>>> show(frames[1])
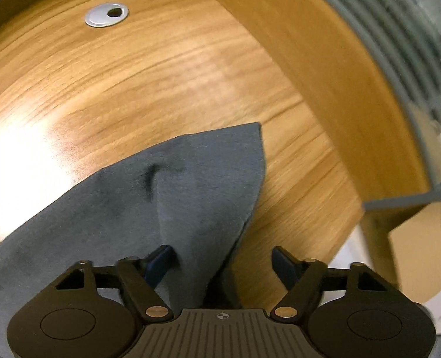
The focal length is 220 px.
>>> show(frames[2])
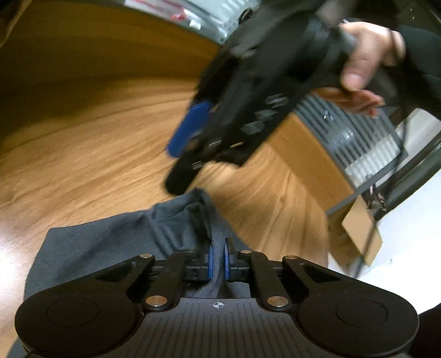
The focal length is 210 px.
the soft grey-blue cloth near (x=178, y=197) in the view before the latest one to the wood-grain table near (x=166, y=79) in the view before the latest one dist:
13.4 cm.
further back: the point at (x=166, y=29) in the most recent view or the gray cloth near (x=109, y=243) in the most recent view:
The point at (x=166, y=29) in the most recent view.
